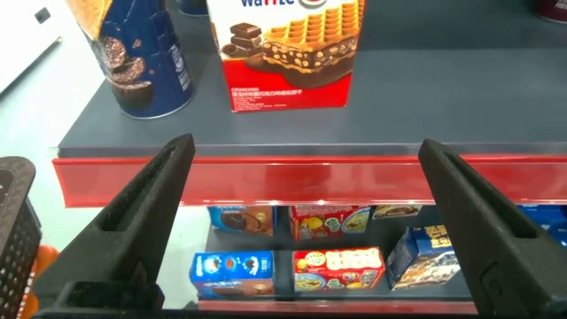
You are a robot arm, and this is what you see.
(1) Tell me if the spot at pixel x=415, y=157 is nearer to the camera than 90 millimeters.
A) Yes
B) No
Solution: B)
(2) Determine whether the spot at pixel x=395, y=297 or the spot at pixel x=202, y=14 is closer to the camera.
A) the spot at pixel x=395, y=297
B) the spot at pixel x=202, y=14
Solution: B)
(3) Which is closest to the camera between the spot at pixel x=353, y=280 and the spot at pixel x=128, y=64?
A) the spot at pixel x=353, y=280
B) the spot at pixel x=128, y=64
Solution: B)
